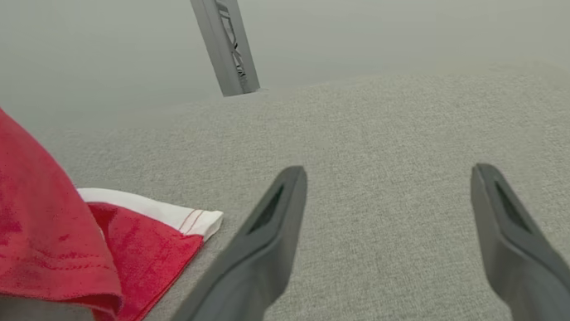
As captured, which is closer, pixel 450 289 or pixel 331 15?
pixel 450 289

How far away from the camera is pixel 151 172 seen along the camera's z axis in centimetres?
33.8

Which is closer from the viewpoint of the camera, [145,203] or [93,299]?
[93,299]

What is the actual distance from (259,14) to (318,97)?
0.34 metres

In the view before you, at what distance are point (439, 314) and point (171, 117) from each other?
1.045ft

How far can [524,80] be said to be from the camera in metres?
0.37

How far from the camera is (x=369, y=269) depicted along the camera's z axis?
21.7 cm

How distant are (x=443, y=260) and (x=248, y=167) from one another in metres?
0.16

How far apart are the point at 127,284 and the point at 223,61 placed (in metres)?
0.55

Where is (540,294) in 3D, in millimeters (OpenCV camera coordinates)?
(44, 24, 65)

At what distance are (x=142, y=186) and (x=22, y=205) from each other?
0.448 feet

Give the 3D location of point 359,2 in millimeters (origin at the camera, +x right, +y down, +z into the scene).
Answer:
(121, -265, 664)

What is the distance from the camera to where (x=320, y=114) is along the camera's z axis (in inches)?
14.61

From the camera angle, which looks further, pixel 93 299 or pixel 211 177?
pixel 211 177

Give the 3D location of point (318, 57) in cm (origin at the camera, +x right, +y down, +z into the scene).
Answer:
(5.8, -18.3, 72.3)

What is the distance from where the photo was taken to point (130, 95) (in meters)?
0.77

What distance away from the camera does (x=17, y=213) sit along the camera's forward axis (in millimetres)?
183

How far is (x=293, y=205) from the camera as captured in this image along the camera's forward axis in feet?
0.31

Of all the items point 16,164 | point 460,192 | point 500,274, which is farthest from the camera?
point 460,192

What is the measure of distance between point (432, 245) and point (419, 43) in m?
0.56

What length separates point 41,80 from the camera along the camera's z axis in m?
0.75

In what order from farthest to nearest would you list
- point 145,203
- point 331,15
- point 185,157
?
point 331,15
point 185,157
point 145,203

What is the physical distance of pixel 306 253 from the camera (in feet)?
0.77
